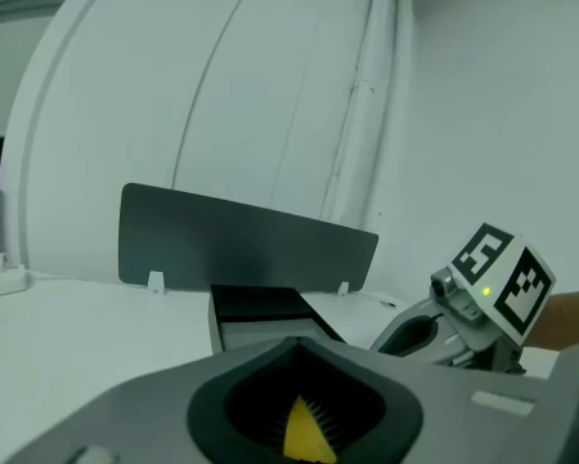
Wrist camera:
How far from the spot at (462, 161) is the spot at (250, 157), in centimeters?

87.5

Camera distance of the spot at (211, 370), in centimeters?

6.0

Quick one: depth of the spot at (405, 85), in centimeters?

69.3

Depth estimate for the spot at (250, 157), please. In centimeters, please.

57.0

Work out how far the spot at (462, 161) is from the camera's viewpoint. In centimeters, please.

64.9

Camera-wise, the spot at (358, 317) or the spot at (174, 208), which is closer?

spot at (174, 208)

